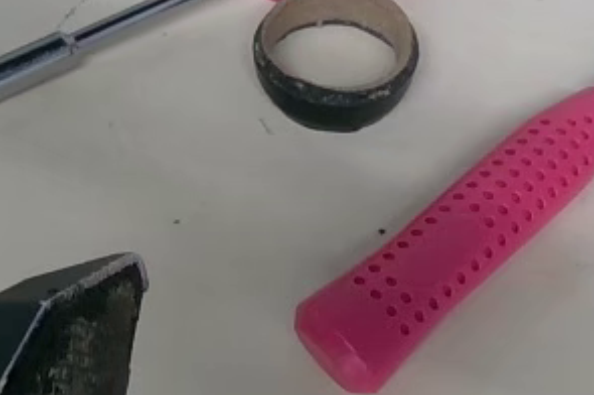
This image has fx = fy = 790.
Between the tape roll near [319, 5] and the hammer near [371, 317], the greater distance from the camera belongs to the tape roll.
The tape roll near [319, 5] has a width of 4.2 cm.
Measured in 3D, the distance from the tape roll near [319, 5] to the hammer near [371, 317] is 9.5 cm.
